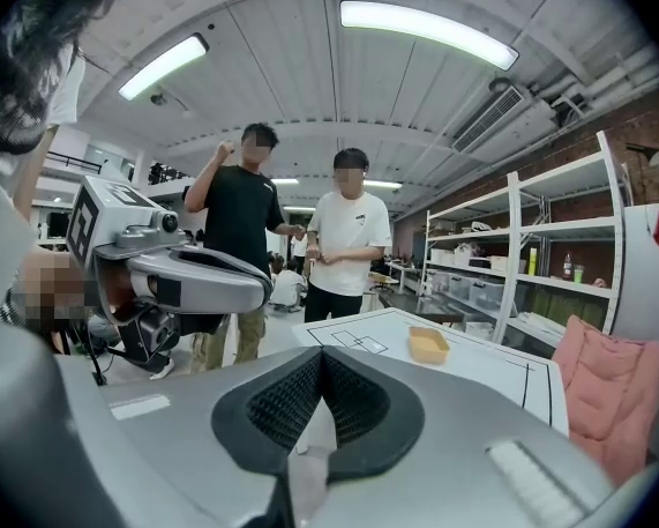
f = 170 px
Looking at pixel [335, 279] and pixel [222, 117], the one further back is pixel [222, 117].
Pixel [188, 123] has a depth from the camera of 1.80 m.
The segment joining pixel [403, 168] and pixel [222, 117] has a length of 3.48 m.
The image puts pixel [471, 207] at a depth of 2.10 m.
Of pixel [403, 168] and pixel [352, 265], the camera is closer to pixel [352, 265].
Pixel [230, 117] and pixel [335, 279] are 2.84 m apart.
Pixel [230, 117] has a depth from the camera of 1.88 m.
